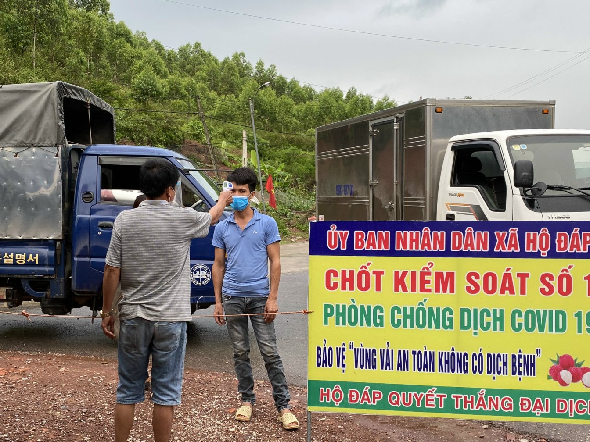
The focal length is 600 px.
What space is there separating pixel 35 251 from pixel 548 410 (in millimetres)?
5295

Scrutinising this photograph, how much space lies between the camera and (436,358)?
343 cm

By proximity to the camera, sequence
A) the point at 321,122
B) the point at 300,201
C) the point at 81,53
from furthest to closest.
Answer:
the point at 321,122
the point at 81,53
the point at 300,201

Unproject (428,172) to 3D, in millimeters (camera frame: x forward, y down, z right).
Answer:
(8149, -636, 1768)

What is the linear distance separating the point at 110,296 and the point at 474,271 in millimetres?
2109

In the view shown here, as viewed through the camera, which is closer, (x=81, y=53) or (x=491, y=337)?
(x=491, y=337)

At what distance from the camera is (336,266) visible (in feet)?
11.5

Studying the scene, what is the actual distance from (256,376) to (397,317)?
276cm

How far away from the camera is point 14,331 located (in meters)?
7.79

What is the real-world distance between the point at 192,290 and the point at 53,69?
106ft

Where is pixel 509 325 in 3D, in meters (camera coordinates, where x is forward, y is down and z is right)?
(3.40, 0.59, 1.20)

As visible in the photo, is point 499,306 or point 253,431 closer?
point 499,306

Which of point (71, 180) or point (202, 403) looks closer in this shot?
point (202, 403)

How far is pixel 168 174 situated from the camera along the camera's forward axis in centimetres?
349

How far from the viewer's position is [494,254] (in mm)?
3421

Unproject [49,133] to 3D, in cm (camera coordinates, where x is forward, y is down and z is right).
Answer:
(655, -96, -270)

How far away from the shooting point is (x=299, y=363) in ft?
20.7

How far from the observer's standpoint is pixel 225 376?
566cm

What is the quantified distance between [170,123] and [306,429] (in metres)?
37.1

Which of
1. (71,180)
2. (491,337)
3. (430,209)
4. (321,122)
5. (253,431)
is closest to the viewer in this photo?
(491,337)

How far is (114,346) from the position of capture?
7.03 m

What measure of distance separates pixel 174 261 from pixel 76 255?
346 centimetres

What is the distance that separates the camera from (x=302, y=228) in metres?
28.2
